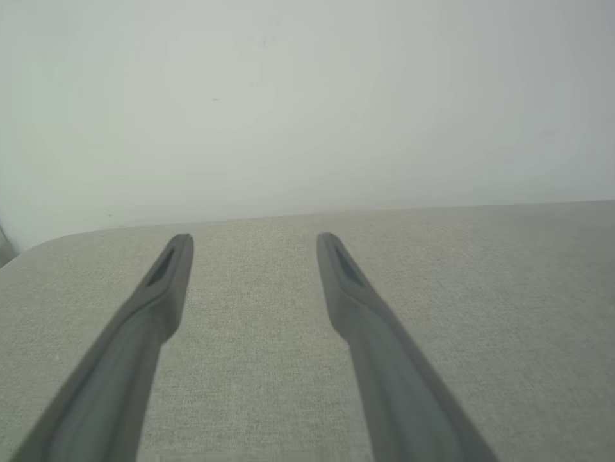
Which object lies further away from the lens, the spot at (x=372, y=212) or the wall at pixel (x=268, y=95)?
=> The wall at pixel (x=268, y=95).
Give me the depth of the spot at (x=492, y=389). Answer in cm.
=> About 23.5 cm.
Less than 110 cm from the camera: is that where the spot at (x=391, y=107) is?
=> Yes.
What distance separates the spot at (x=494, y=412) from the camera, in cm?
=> About 22.1 cm.
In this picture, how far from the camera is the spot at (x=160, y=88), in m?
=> About 0.548 m.
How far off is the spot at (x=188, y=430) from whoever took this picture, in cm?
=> About 20.0 cm.
